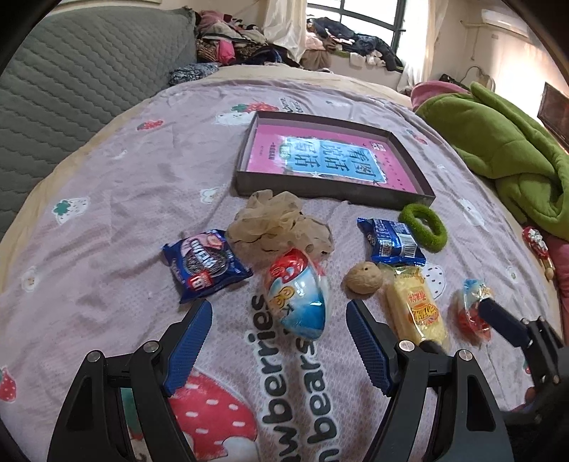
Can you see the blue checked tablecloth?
no
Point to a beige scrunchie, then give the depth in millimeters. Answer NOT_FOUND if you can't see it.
(277, 224), 174 mm
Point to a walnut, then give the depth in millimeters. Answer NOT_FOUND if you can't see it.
(363, 277), 179 mm
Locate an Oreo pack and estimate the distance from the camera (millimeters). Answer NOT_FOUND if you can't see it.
(205, 265), 178 mm
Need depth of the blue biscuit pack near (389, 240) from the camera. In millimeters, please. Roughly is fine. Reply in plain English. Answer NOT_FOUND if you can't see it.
The camera is 208 mm from the blue biscuit pack near (389, 240).
